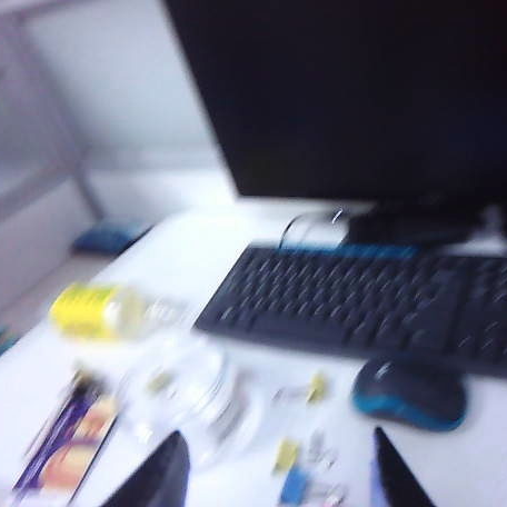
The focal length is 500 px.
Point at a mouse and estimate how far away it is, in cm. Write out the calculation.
Pixel: (416, 393)
Edge pixels: (356, 377), (466, 405)
Apparent span = √((466 − 356)² + (405 − 377)²) = 114 px
True span ≈ 9.1 cm
Distance = focal length × true span ÷ apparent span = 500 × 9.1 ÷ 114 = 39.9 cm
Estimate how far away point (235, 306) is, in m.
0.571
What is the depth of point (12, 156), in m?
0.864
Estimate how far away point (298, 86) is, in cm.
51.3
